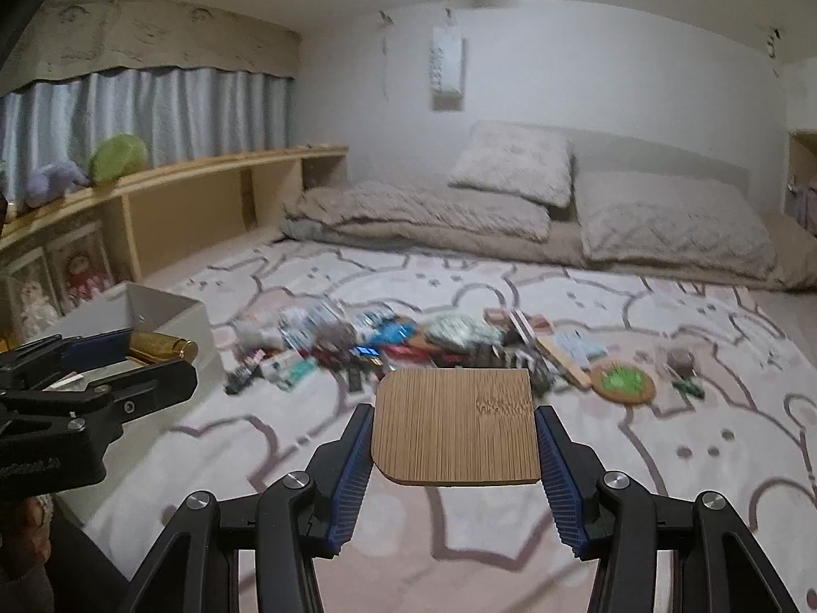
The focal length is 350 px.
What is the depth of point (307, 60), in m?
1.152
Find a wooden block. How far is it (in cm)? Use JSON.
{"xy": [445, 426], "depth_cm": 11.0}
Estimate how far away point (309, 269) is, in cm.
80.2
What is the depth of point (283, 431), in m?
0.340
